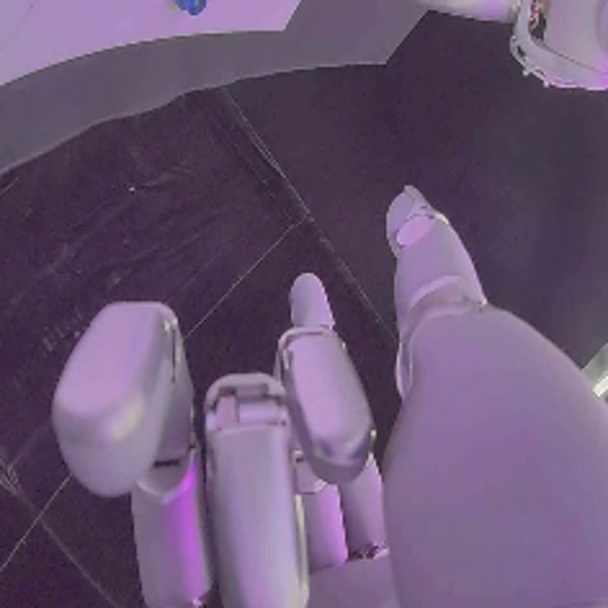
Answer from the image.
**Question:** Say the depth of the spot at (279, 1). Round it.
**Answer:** Depth: 0.32 meters.

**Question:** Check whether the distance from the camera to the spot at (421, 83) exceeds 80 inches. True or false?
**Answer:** False.

